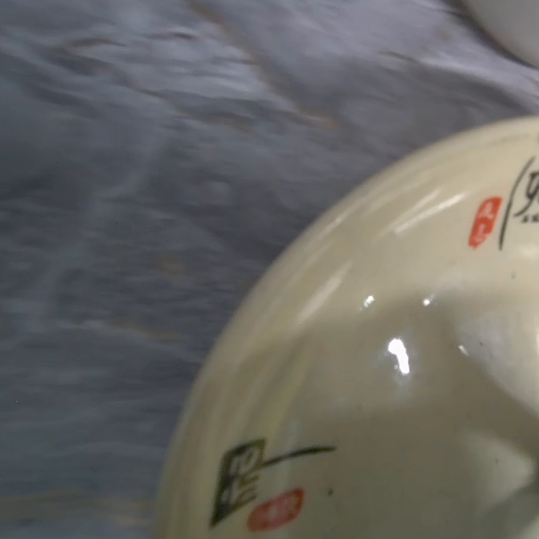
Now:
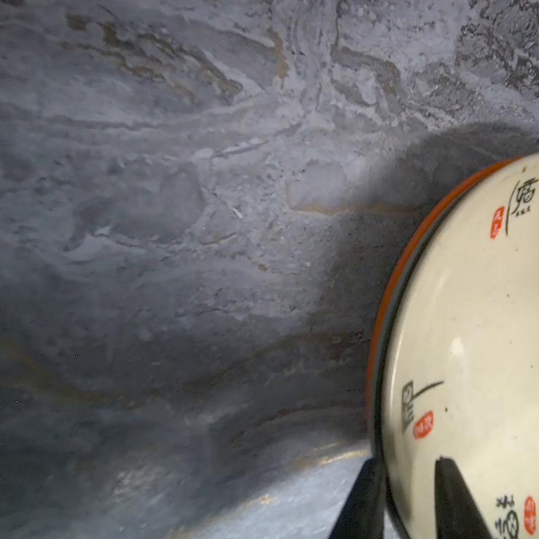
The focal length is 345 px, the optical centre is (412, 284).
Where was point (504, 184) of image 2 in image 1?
moved
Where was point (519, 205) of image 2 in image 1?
moved
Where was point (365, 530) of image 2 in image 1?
on the gripper
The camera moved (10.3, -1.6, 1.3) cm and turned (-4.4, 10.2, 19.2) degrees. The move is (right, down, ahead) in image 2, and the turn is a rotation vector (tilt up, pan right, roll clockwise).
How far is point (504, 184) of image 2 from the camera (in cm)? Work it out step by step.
In image 1: it moved, so can't triangulate
Depth ≈ 12.3 cm
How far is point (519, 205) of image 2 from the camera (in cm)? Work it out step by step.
In image 1: it moved, so can't triangulate
Depth ≈ 13.2 cm
